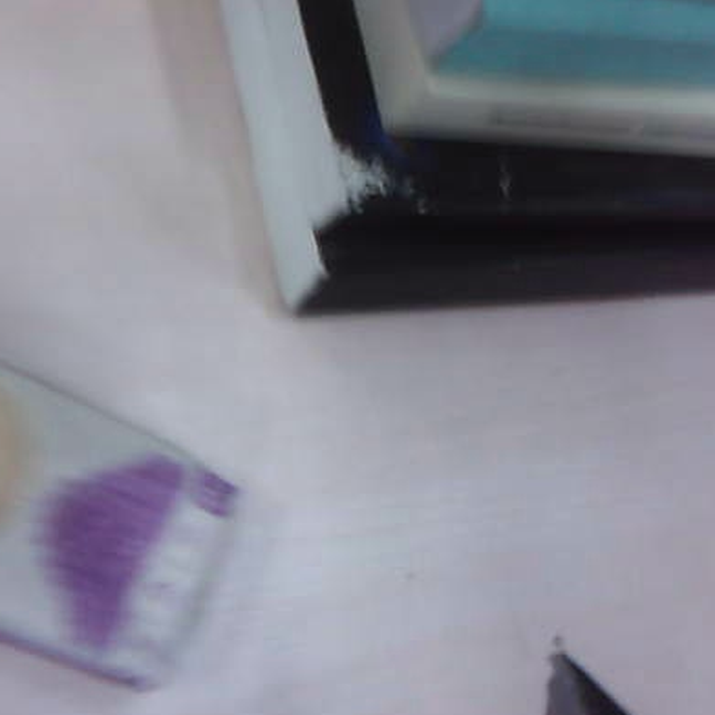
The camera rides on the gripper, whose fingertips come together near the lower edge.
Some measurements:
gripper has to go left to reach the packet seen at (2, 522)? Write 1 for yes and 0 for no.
1
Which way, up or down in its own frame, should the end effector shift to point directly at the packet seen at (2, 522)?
Down.
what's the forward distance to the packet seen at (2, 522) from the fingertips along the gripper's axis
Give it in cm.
7.7 cm.
